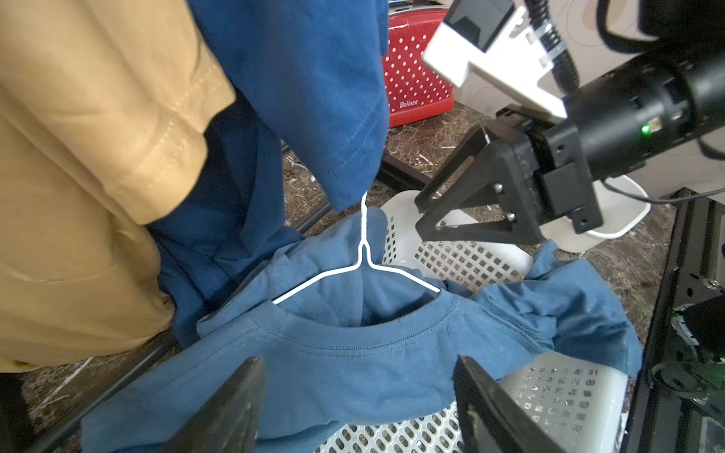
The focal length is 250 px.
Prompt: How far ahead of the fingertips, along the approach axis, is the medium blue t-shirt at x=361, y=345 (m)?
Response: 0.095

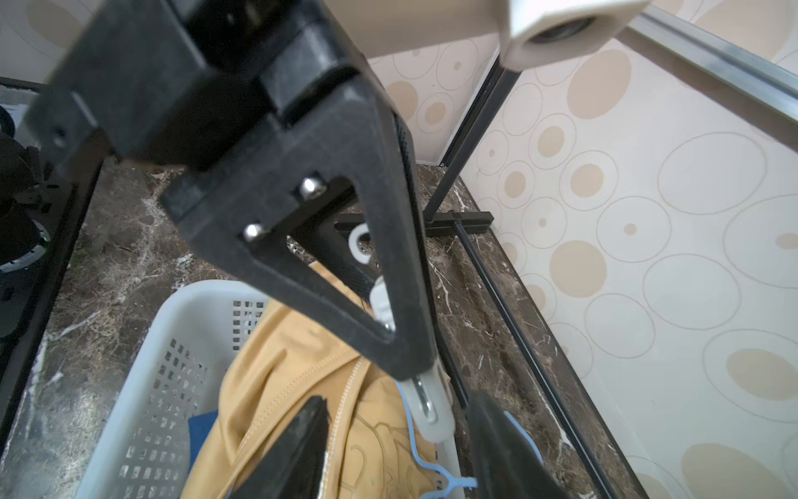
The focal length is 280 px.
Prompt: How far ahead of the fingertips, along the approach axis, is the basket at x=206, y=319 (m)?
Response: 0.149

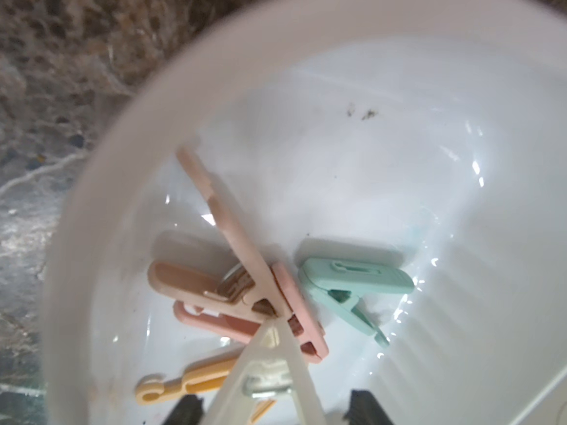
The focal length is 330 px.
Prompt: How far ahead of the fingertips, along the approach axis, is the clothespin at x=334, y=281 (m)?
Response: 0.047

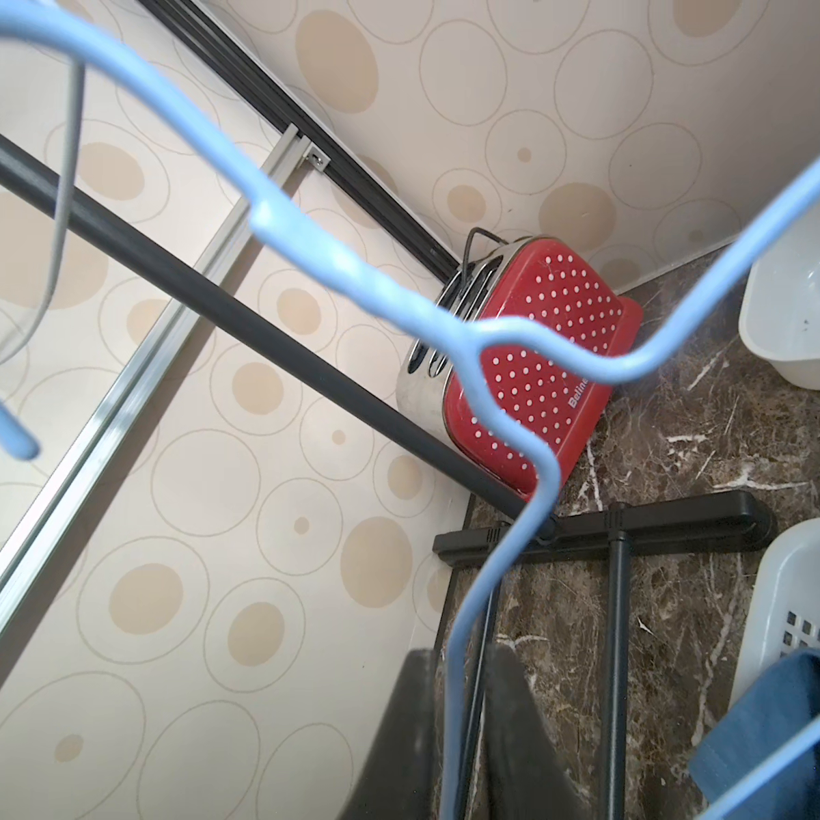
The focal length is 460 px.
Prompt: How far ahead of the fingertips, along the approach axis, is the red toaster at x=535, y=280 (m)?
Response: 0.427

